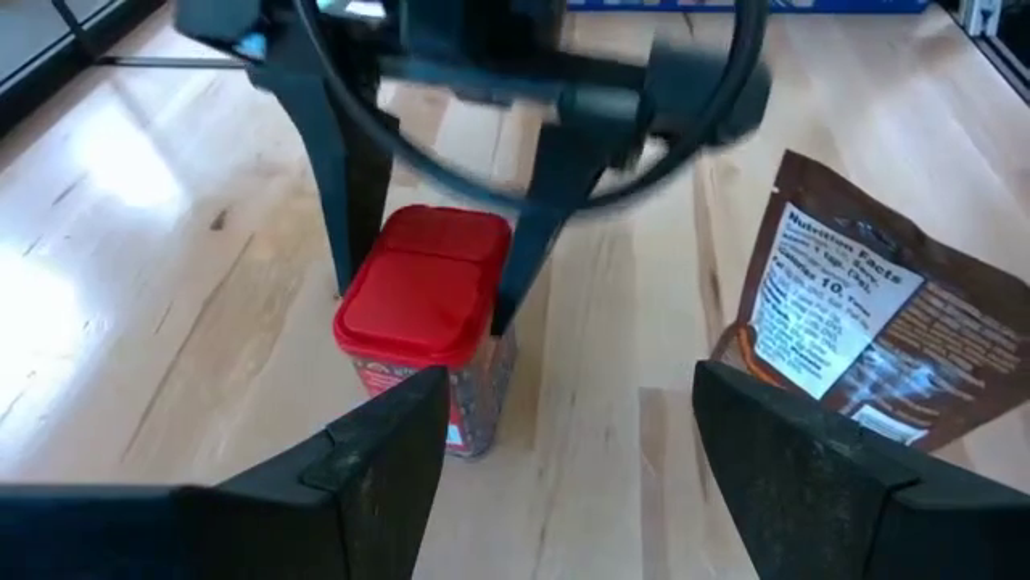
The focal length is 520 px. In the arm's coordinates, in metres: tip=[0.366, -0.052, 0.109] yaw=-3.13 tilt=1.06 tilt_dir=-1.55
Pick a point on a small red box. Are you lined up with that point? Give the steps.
Small red box: pixel (416, 308)
Spot straight below the gripper: (553, 544)
Offset right in the image ≈ -0.043 m
Offset up in the image ≈ 0.047 m
Image right, in the arm's axes = (cos(yaw), sin(yaw)) = (cos(-3.13), sin(-3.13)) = (-1.000, -0.012)
Image up, in the arm's axes = (-sin(yaw), cos(yaw)) = (0.012, -1.000)
Move = offset right * image right + offset up * image up = -0.043 * (-1.000, -0.012) + 0.047 * (0.012, -1.000) = (0.044, -0.046) m
Target = tip + move = (0.366, -0.052) + (0.044, -0.046) = (0.410, -0.098) m
Distance to move = sqrt(0.044^2 + (-0.046)^2) = 0.064 m
Lined up (within 0.02 m)? 0.064 >= 0.02, so no
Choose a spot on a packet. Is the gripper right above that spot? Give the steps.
Packet: pixel (881, 327)
Spot straight below the gripper: (553, 544)
Offset right in the image ≈ 0.093 m
Offset up in the image ≈ 0.033 m
Image right, in the arm's axes = (cos(yaw), sin(yaw)) = (cos(-3.13), sin(-3.13)) = (-1.000, -0.012)
Image up, in the arm's axes = (-sin(yaw), cos(yaw)) = (0.012, -1.000)
Move = offset right * image right + offset up * image up = 0.093 * (-1.000, -0.012) + 0.033 * (0.012, -1.000) = (-0.093, -0.034) m
Target = tip + move = (0.366, -0.052) + (-0.093, -0.034) = (0.273, -0.086) m
Distance to move = sqrt((-0.093)^2 + (-0.034)^2) = 0.099 m
Lined up (within 0.02 m)? 0.099 >= 0.02, so no
